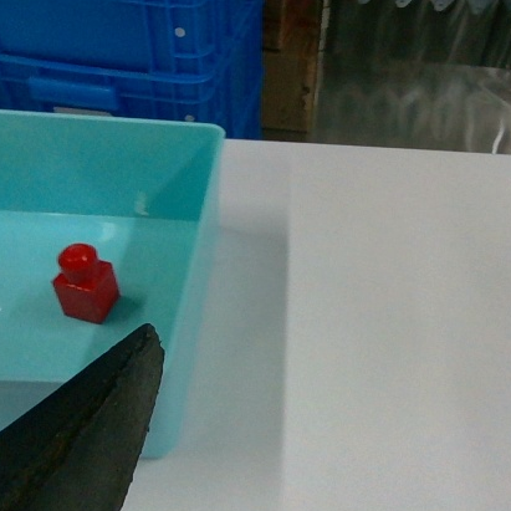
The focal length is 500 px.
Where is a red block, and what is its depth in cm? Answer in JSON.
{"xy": [87, 290], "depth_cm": 34.6}
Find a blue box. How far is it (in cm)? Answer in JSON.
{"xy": [137, 0], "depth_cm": 52.3}
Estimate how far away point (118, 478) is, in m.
0.084
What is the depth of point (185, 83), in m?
0.574
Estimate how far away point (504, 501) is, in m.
0.314
